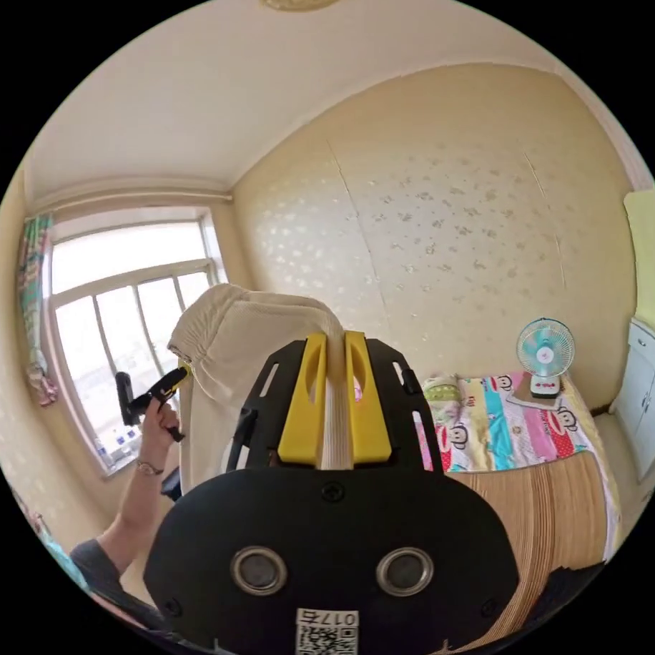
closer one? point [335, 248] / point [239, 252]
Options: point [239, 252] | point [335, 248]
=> point [335, 248]
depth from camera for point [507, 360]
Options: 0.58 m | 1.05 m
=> 1.05 m
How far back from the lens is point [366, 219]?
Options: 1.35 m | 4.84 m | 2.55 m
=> 1.35 m
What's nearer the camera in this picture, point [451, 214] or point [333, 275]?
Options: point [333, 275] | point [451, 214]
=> point [451, 214]
